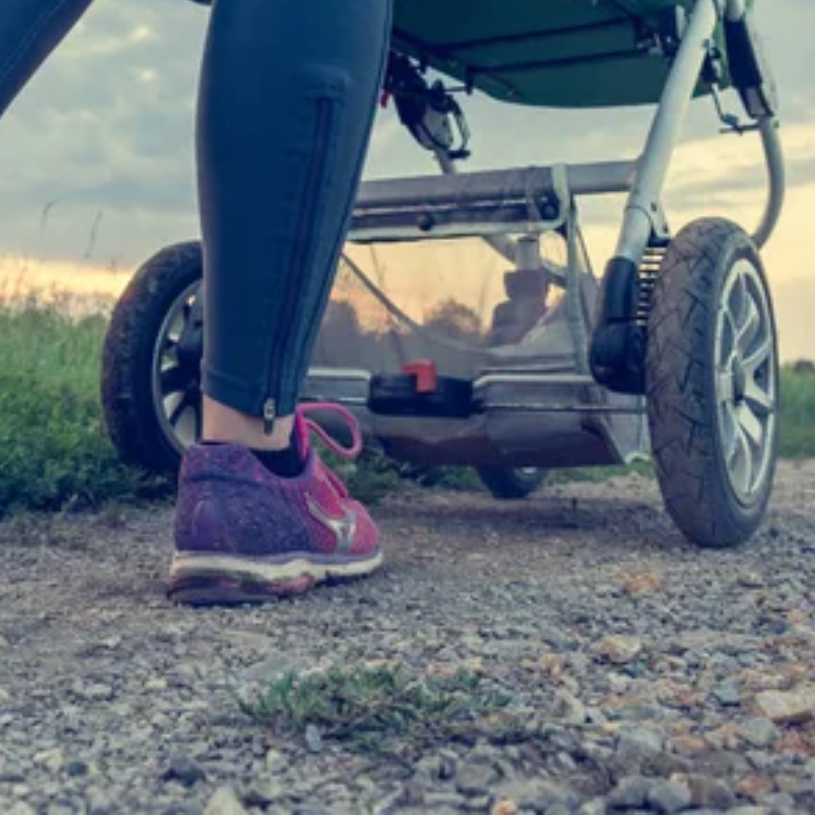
Q1. Find the distance between the wheel hub located at (x=746, y=379) and the baby stroller wheel located at (x=713, y=385). (in m)
A1. They're about 0.2 metres apart.

Q2. Along the viewing direction, how far away is the wheel hub located at (x=746, y=379), in m?
A2. Somewhere near 2.0 metres.

Q3. Say the depth of the baby stroller wheel located at (x=713, y=385). (in m)
A3. Somewhere near 1.8 metres.

Q4. Counting whichever dimension is longest, which is bigger, the baby stroller wheel located at (x=713, y=385) or the wheel hub located at (x=746, y=379)?
A4. the baby stroller wheel

